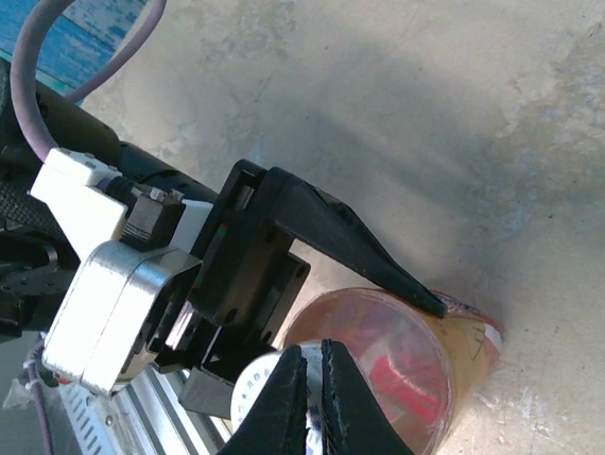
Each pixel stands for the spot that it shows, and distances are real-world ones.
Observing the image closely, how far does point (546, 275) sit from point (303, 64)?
0.877 ft

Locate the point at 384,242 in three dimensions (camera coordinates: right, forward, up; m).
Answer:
(0.059, 0.300, -0.011)

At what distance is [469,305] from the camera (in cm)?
26.0

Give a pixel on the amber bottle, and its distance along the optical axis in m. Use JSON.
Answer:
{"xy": [415, 359], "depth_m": 0.135}

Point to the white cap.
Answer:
(256, 388)

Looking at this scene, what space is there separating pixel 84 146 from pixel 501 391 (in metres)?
0.256

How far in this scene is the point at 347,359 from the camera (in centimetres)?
8.2

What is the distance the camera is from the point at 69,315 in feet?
0.384

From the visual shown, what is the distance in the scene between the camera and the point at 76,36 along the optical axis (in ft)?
1.895

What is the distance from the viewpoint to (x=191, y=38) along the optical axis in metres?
0.479

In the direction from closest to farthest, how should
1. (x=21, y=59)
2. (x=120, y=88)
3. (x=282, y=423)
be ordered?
(x=282, y=423) < (x=21, y=59) < (x=120, y=88)

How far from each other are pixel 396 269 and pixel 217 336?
8.6 centimetres

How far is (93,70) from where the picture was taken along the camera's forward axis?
0.617 m

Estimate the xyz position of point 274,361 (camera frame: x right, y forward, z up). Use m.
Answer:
(-0.007, 0.102, -0.033)

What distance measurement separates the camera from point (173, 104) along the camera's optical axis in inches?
18.35

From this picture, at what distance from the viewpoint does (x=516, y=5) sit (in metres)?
0.290

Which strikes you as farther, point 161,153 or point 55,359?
point 161,153

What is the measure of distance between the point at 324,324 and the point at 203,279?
2.25 inches

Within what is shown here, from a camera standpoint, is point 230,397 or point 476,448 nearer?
point 230,397
